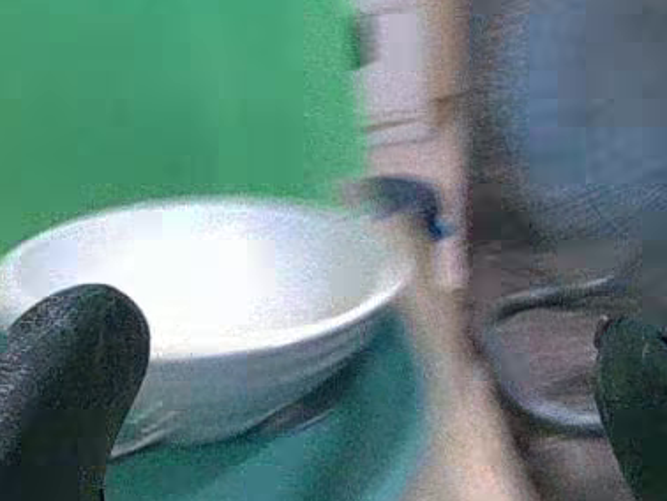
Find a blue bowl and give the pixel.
No blue bowl in this image.

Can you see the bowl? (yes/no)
Yes.

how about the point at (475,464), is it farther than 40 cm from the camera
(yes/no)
No.

